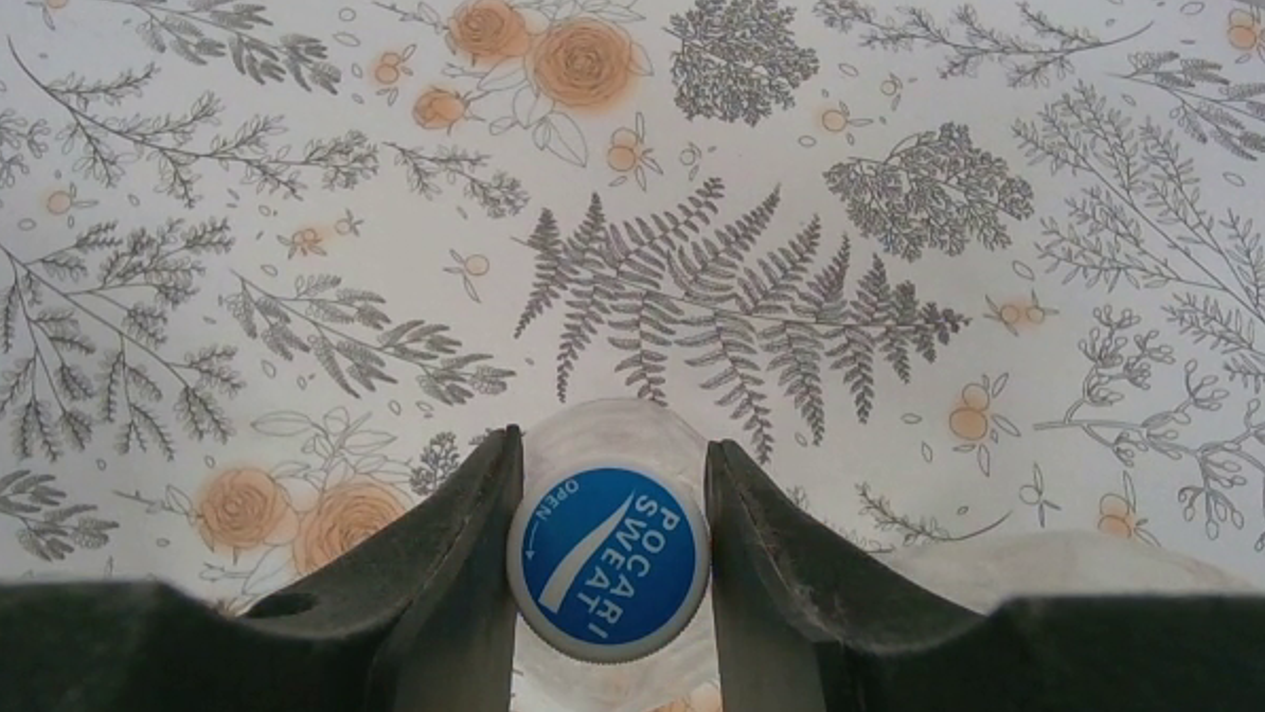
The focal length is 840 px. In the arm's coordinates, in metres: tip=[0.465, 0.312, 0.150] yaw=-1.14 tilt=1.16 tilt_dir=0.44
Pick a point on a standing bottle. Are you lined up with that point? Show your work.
Standing bottle: at (583, 687)
Going straight down, the gripper lands at: (619, 455)
Gap right in the picture ≈ -0.015 m
Gap up in the picture ≈ -0.052 m
Picture right, in the arm's axes = (cos(yaw), sin(yaw)) = (cos(-1.14), sin(-1.14)) = (0.418, -0.909)
Picture up, in the arm's axes = (-sin(yaw), cos(yaw)) = (0.909, 0.418)
Move = gap right * picture right + gap up * picture up = -0.015 * (0.418, -0.909) + (-0.052) * (0.909, 0.418) = (-0.054, -0.008) m
New position = tip + move = (0.465, 0.312) + (-0.054, -0.008) = (0.411, 0.304) m
Distance to move = sqrt((-0.054)^2 + (-0.008)^2) = 0.055 m
Lined up (within 0.02 m)? 0.055 >= 0.02, so no
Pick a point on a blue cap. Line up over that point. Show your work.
Blue cap: at (609, 560)
Going straight down, the gripper lands at: (619, 455)
Gap right in the picture ≈ 0.000 m
Gap up in the picture ≈ -0.020 m
Picture right, in the arm's axes = (cos(yaw), sin(yaw)) = (cos(-1.14), sin(-1.14)) = (0.418, -0.909)
Picture up, in the arm's axes = (-sin(yaw), cos(yaw)) = (0.909, 0.418)
Move = gap right * picture right + gap up * picture up = 0.000 * (0.418, -0.909) + (-0.020) * (0.909, 0.418) = (-0.018, -0.008) m
New position = tip + move = (0.465, 0.312) + (-0.018, -0.008) = (0.447, 0.304) m
Distance to move = sqrt((-0.018)^2 + (-0.008)^2) = 0.01970 m
Lined up before the move (within 0.02 m)? 0.01970 < 0.02, so yes
